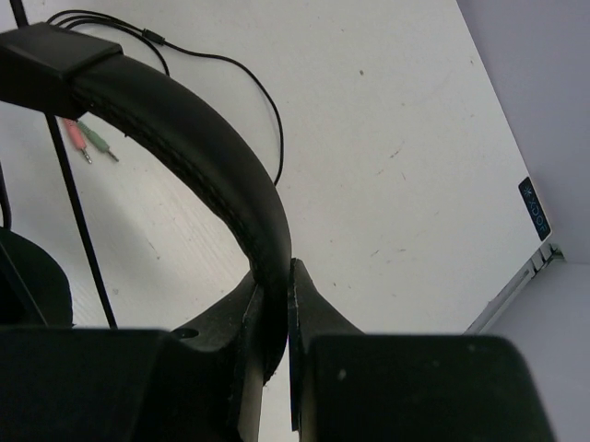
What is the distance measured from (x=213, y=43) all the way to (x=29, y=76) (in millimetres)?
338

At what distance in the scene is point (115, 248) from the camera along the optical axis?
13.29 inches

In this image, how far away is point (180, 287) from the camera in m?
0.361

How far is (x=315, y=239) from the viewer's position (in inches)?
16.72

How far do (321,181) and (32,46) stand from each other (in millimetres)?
356

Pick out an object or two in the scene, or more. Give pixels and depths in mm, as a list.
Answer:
- padded headband (203, 157): 91 mm

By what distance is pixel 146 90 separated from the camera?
0.299 feet

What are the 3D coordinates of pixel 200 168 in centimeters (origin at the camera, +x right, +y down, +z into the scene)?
(-2.4, -1.4, 9.0)

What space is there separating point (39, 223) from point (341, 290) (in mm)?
317

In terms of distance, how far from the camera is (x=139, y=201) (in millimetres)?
347

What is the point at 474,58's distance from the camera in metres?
0.540

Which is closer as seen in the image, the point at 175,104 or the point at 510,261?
the point at 175,104

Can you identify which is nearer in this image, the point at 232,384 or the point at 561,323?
the point at 232,384

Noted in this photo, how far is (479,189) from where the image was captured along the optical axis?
0.540 meters

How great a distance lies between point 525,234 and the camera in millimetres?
582

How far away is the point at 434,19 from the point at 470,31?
0.075 m

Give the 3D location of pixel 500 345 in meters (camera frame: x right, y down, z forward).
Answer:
(0.020, 0.012, 0.034)

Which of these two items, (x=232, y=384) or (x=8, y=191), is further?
(x=8, y=191)
